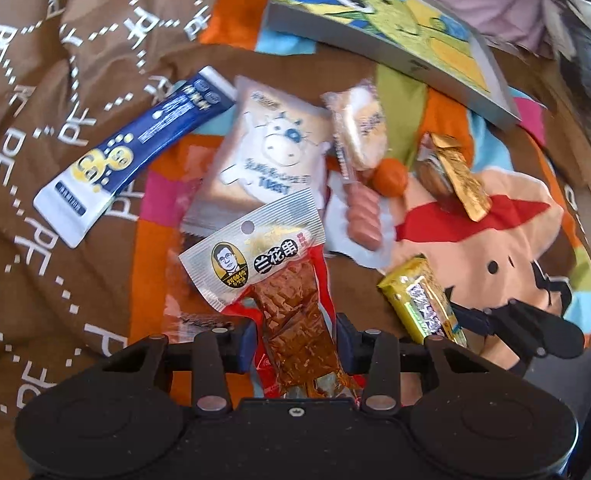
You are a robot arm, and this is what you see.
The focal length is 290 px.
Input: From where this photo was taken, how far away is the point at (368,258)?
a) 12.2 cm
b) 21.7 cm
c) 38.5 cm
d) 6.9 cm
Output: b
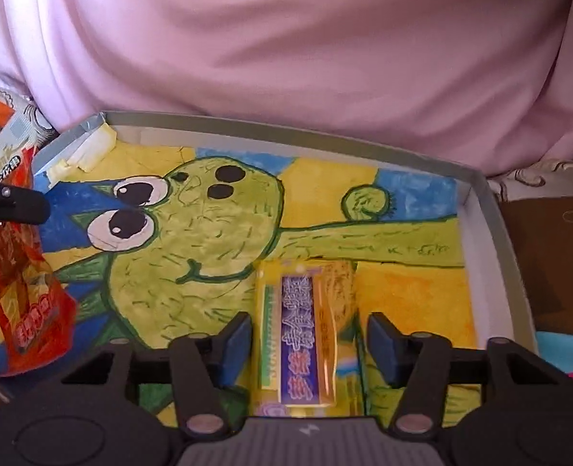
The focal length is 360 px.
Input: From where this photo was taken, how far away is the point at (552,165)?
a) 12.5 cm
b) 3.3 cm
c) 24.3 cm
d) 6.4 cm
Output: c
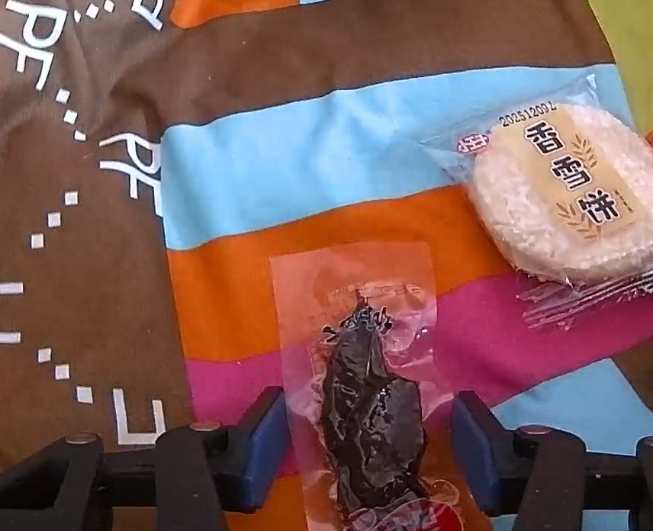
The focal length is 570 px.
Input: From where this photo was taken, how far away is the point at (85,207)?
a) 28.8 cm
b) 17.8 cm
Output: b
